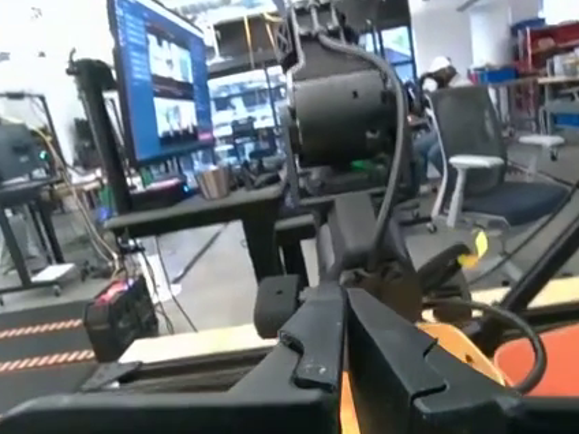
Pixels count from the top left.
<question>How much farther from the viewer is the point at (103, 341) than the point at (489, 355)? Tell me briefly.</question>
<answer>1.73 meters behind.</answer>
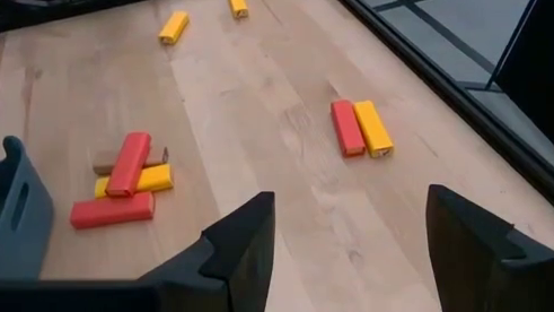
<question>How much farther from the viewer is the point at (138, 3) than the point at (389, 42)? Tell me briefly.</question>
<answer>0.14 meters behind.</answer>
